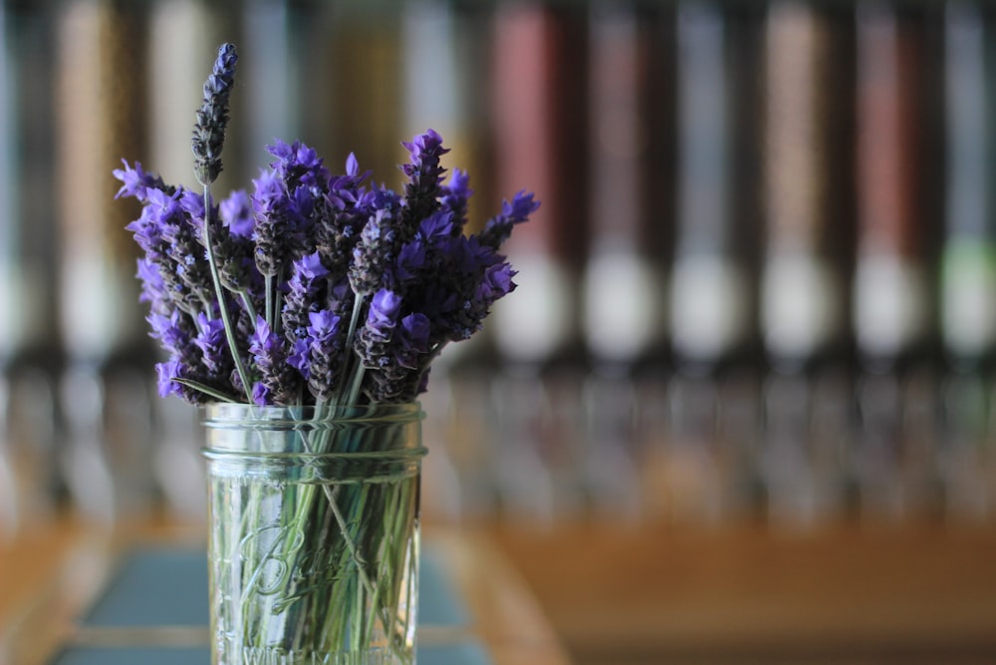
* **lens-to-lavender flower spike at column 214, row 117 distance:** 0.546 metres.
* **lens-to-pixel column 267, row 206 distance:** 0.550 metres.
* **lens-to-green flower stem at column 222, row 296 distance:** 0.570 metres.
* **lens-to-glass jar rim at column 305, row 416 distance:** 0.574 metres.
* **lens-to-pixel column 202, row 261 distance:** 0.571 metres.
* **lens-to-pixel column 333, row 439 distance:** 0.573 metres.
